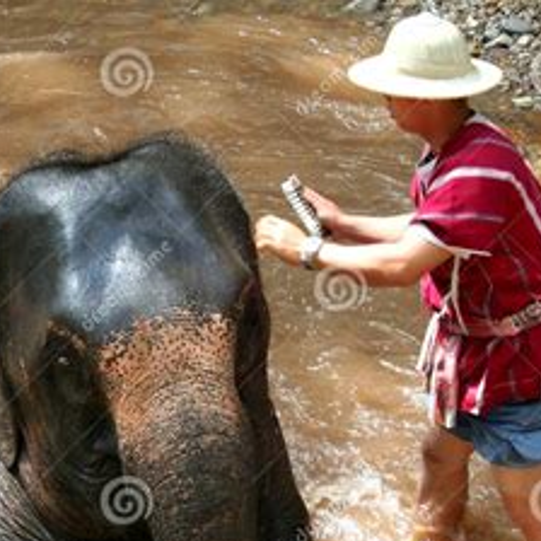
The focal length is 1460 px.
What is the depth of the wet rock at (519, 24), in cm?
872.7
